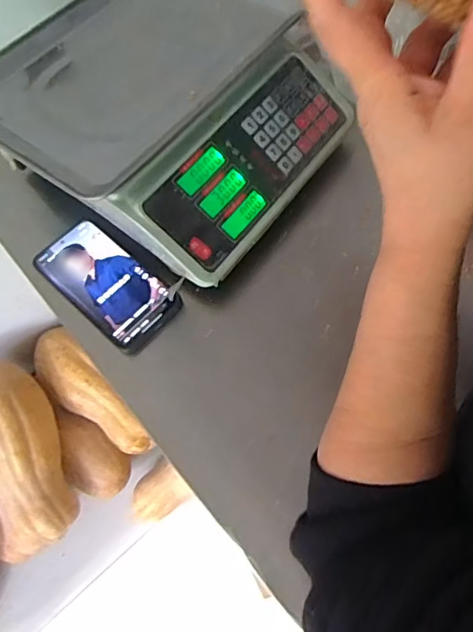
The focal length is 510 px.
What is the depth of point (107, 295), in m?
0.533
